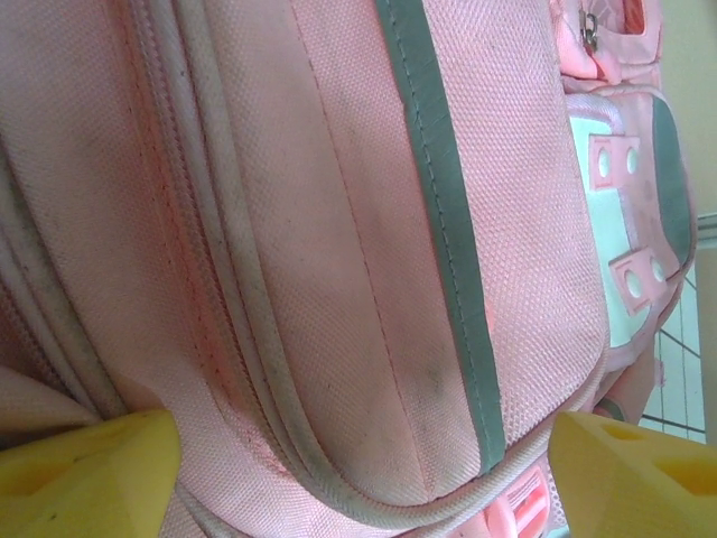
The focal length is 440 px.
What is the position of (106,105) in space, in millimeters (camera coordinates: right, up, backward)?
(-45, 30, -79)

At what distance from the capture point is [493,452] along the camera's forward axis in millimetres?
117

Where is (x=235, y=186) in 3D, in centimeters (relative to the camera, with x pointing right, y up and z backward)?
(-2.2, 1.5, -8.0)

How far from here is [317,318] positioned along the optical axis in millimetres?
92

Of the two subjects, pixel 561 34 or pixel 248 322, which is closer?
pixel 248 322

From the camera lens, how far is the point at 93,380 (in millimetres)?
83

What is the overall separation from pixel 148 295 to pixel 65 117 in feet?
0.114

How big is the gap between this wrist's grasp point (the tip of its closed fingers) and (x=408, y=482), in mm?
24

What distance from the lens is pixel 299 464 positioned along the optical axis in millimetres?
93

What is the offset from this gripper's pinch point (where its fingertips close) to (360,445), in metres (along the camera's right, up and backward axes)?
(-0.001, -0.004, -0.004)

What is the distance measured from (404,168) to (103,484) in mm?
83

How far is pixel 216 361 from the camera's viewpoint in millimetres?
93

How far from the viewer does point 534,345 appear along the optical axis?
5.49 inches

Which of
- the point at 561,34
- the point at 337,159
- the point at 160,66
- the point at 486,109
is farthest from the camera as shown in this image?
the point at 561,34

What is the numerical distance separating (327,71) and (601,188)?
15.6cm

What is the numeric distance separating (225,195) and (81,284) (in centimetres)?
3.1

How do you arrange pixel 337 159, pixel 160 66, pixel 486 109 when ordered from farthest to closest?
pixel 486 109
pixel 337 159
pixel 160 66

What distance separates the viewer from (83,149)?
79 millimetres

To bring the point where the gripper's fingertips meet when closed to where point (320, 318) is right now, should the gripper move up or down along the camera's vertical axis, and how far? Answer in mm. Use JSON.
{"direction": "up", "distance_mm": 24}

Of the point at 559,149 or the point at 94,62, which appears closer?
the point at 94,62

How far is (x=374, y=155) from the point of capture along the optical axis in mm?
99

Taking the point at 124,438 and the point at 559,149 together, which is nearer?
the point at 124,438

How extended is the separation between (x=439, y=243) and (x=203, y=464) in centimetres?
7.2

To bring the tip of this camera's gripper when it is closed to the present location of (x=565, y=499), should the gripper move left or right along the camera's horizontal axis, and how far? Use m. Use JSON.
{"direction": "right", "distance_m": 0.041}

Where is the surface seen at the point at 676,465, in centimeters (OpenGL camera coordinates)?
(5.2, -3.2, -7.1)

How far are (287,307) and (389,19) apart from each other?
67 mm

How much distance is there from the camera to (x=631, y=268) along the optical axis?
20.7 cm
